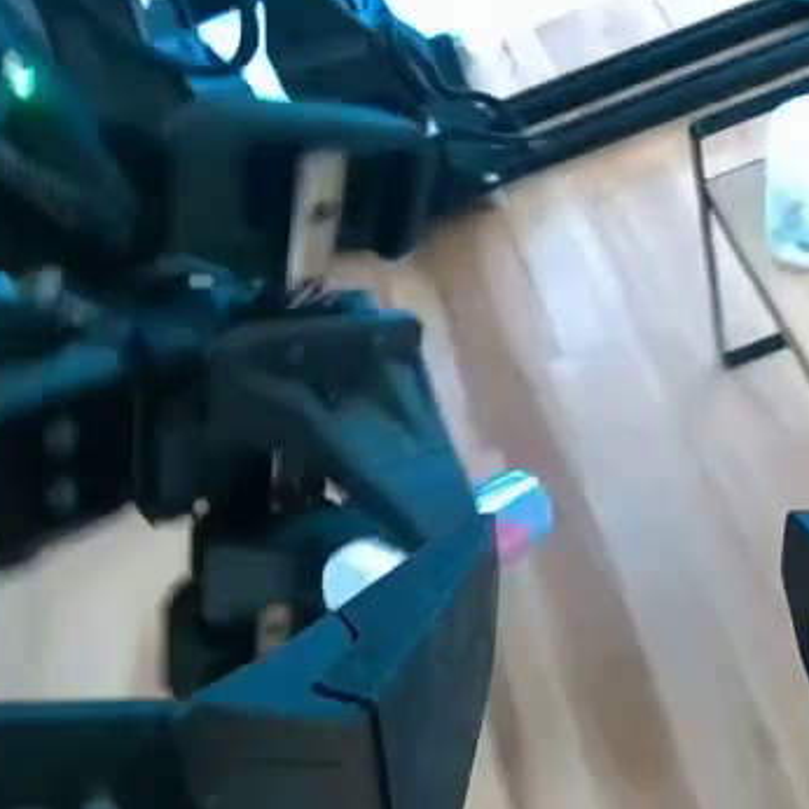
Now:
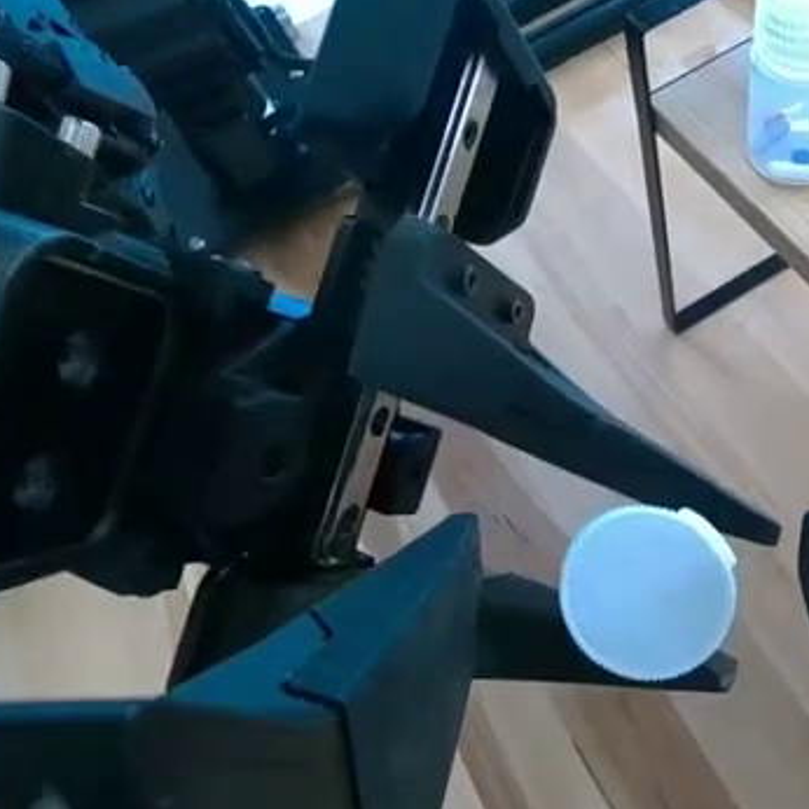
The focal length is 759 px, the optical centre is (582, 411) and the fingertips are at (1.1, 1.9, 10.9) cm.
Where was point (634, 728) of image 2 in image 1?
[617, 683]
